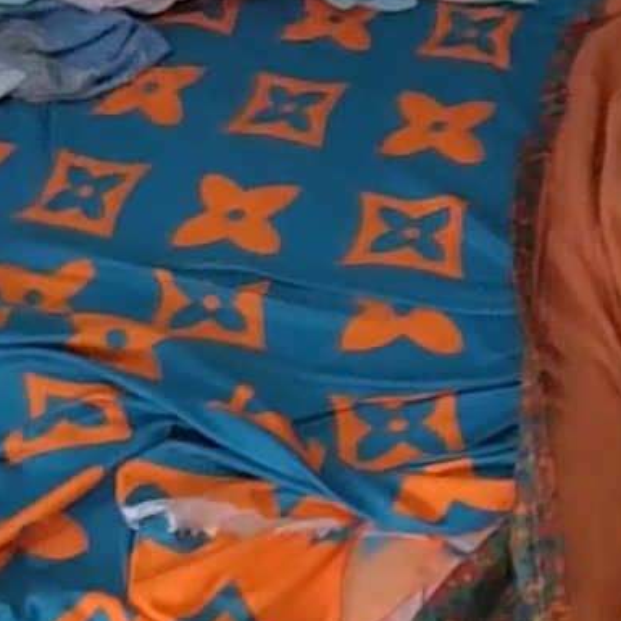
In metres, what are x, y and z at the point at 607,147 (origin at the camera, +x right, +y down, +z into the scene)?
(0.360, -0.193, 1.139)

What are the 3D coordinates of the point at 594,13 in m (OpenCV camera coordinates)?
(0.415, -0.427, 1.393)

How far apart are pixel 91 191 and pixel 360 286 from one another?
41.4 centimetres

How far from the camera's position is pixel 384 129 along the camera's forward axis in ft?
4.54

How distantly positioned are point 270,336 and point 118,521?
30.0 cm

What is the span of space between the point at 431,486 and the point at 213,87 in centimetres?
79.3

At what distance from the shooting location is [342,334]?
1.13 metres

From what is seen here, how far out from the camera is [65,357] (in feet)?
3.58

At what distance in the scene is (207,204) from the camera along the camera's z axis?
4.265 ft

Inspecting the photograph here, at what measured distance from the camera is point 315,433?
3.354 ft

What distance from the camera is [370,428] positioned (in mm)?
1036

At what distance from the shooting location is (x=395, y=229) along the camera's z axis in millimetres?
1228

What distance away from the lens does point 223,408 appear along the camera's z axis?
1.01 meters

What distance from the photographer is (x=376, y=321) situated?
44.84 inches

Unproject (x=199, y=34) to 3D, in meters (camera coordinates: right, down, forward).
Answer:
(-0.176, -0.438, 1.571)

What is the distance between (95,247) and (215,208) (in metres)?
0.17
